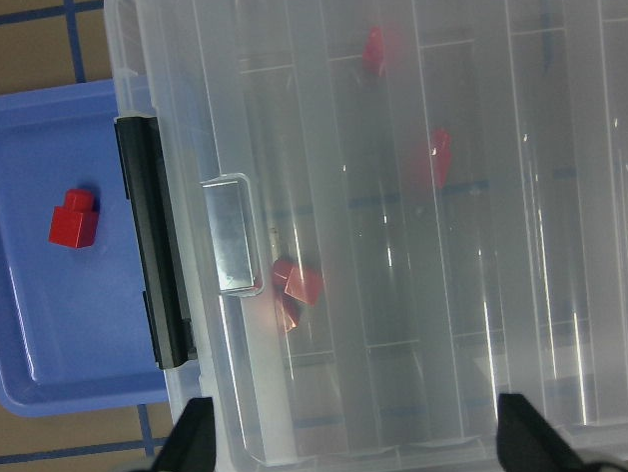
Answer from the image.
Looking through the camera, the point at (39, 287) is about 50.2 centimetres away.
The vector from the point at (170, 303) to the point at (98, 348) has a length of 24.3 centimetres.
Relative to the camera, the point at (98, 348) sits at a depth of 50.8 centimetres.
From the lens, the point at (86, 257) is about 49.9 centimetres away.
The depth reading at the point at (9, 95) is 46.3 centimetres.
